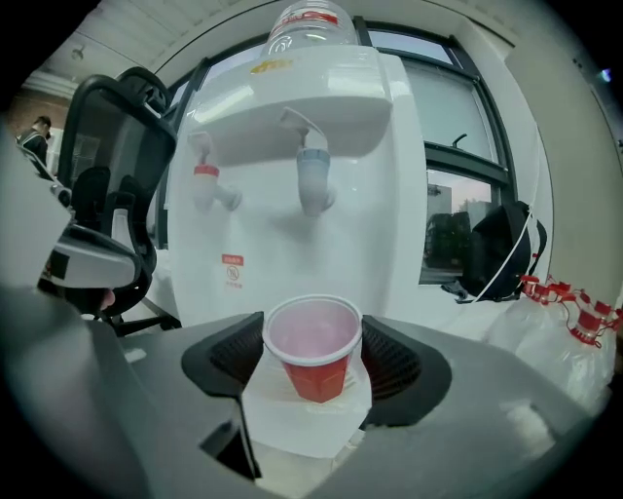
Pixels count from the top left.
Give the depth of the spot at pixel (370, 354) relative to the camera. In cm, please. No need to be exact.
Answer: About 7 centimetres
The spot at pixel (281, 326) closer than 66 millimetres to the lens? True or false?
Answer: False
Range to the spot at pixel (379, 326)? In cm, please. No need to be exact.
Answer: About 7 centimetres
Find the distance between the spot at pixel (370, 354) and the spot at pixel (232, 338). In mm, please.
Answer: About 79 millimetres
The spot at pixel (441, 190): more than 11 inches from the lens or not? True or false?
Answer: True
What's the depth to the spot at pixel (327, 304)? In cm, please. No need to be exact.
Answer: About 11 centimetres
